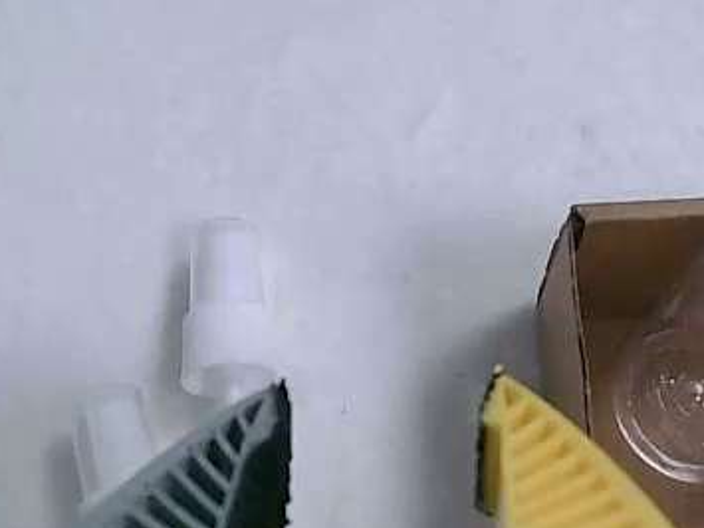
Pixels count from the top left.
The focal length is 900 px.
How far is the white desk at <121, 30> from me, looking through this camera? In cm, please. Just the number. 26.3
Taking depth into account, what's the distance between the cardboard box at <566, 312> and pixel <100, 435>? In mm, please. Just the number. 107
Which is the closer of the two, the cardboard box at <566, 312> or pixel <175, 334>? cardboard box at <566, 312>
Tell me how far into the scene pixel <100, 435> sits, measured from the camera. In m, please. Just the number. 0.205
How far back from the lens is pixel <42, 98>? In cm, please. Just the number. 25.5
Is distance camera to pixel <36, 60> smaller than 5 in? no
